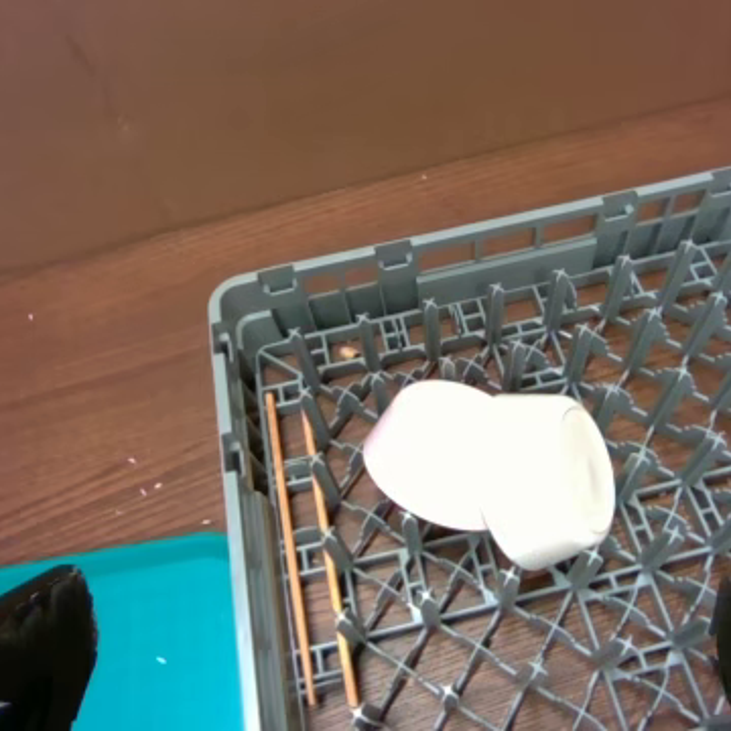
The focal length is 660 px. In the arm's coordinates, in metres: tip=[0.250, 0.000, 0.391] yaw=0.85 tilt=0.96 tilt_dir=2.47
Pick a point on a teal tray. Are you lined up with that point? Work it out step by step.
Teal tray: pixel (163, 681)
Spot straight below the gripper: (447, 712)
Offset right in the picture ≈ -0.201 m
Offset up in the picture ≈ 0.019 m
Picture right, in the arm's axes = (cos(yaw), sin(yaw)) = (cos(0.85), sin(0.85)) = (0.660, 0.751)
Picture up, in the arm's axes = (-sin(yaw), cos(yaw)) = (-0.751, 0.660)
Move = offset right × picture right + offset up × picture up = -0.201 × (0.660, 0.751) + 0.019 × (-0.751, 0.660) = (-0.147, -0.138) m
Goal = tip + move = (0.250, 0.000) + (-0.147, -0.138) = (0.103, -0.138) m
Length of the move = √((-0.147)² + (-0.138)²) = 0.202 m
Lined up (within 0.02 m)? 0.202 ≥ 0.02, so no
